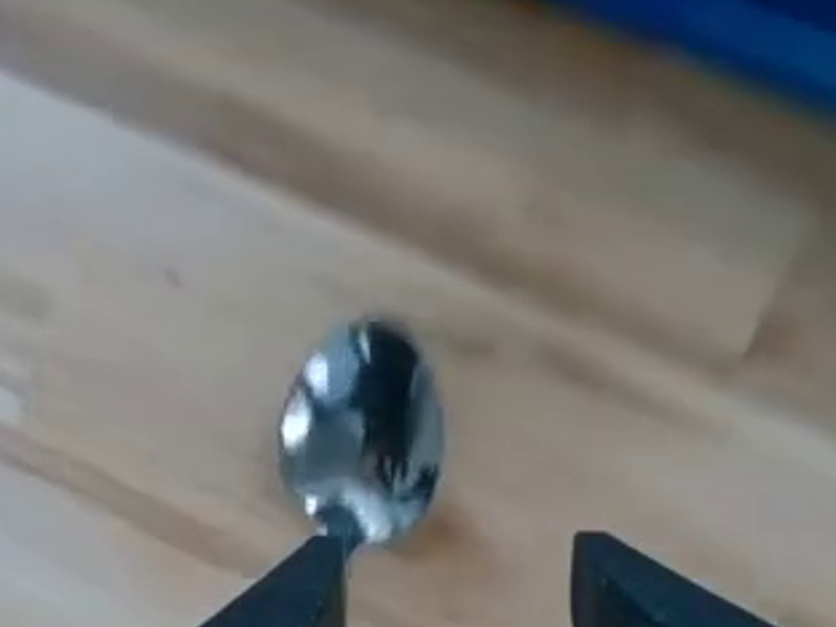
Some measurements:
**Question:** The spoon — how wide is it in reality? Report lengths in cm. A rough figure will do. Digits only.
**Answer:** 4

